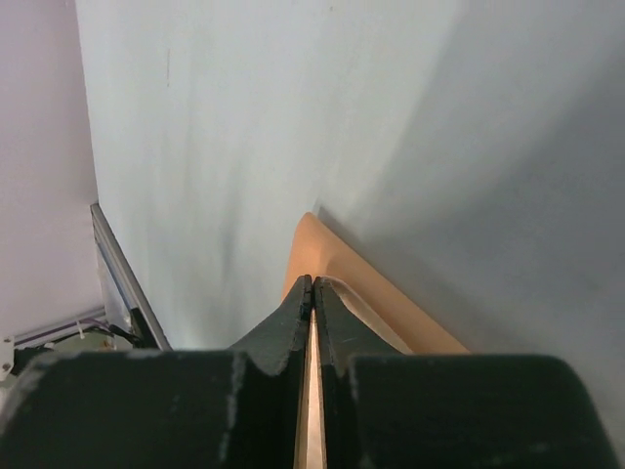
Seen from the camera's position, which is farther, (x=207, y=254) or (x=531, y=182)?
(x=207, y=254)

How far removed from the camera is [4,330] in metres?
0.698

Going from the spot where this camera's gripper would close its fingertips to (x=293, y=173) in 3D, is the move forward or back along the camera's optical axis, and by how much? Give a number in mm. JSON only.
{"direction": "forward", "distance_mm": 31}

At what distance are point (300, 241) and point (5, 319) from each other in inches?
30.16

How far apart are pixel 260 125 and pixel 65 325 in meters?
0.784

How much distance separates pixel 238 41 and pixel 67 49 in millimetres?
394

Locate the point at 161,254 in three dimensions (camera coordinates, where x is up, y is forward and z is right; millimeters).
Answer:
(-17, 387, -158)

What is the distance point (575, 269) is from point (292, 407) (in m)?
0.084

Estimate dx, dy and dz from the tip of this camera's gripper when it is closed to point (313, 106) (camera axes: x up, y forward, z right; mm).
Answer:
(71, 8, 0)

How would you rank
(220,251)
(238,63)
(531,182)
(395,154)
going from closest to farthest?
(531,182) → (395,154) → (238,63) → (220,251)

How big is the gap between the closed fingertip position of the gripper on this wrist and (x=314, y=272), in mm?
19

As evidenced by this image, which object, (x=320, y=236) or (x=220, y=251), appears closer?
(x=320, y=236)

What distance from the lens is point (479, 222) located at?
114mm

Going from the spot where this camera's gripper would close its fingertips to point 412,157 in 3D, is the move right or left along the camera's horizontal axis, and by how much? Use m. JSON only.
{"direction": "right", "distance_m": 0.033}

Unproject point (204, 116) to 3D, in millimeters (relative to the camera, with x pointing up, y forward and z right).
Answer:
(75, 238, -70)

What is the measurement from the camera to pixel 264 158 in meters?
0.197

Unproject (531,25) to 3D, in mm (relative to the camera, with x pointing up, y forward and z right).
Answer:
(51, 91, 52)

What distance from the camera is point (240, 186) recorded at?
223mm

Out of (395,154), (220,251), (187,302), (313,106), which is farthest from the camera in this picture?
(187,302)

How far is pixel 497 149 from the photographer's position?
10.5cm

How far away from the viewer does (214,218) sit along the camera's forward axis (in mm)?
263

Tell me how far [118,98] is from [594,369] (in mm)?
420

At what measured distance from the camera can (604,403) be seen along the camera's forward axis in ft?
0.325

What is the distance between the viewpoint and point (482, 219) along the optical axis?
11.3 cm

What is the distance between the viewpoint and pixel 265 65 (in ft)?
0.580

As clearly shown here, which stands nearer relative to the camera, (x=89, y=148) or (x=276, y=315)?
(x=276, y=315)

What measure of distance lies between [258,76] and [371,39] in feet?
0.241
